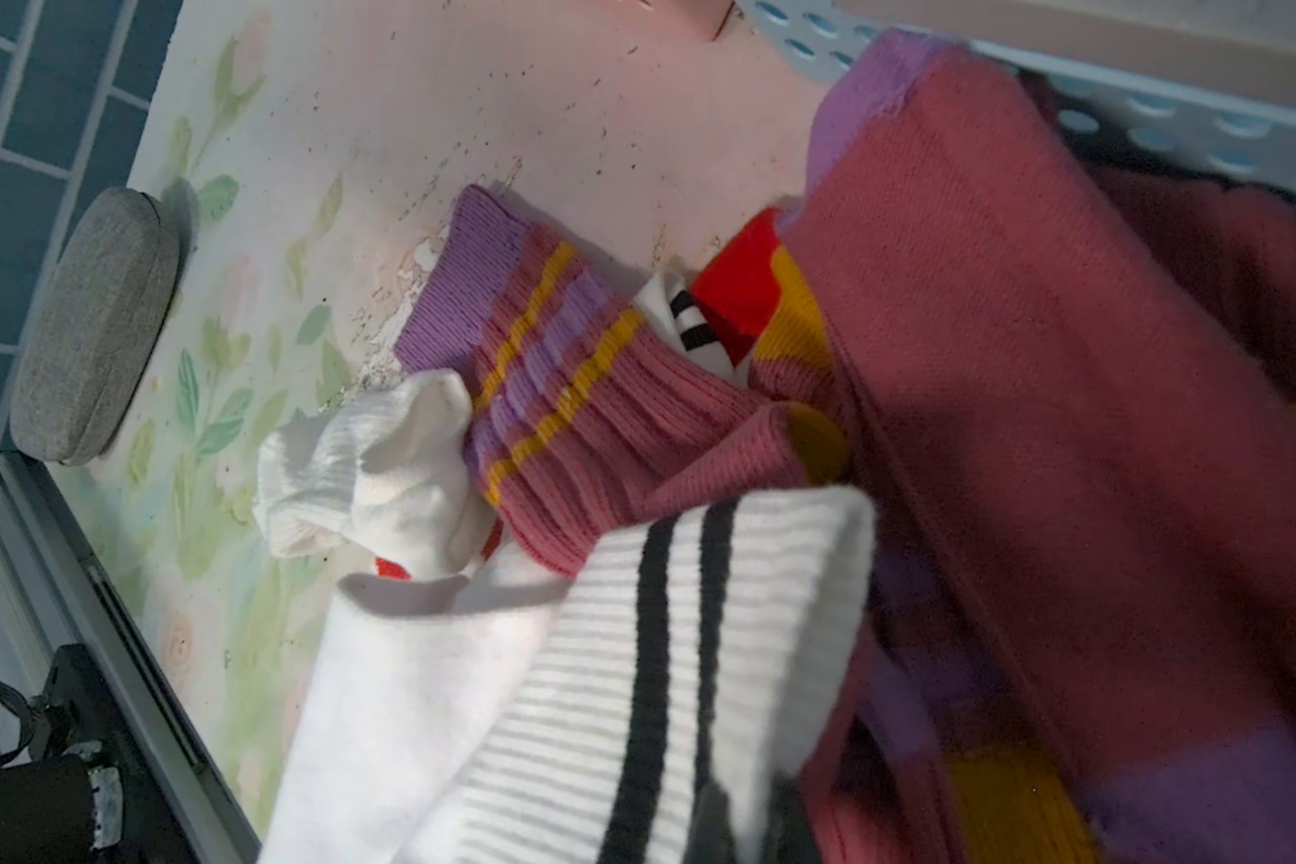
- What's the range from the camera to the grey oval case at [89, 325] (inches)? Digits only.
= 15
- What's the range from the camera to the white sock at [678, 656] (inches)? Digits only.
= 4
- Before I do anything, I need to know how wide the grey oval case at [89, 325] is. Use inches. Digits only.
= 3
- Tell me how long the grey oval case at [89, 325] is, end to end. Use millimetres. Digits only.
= 165
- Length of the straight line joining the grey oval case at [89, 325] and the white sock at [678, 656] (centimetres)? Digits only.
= 45
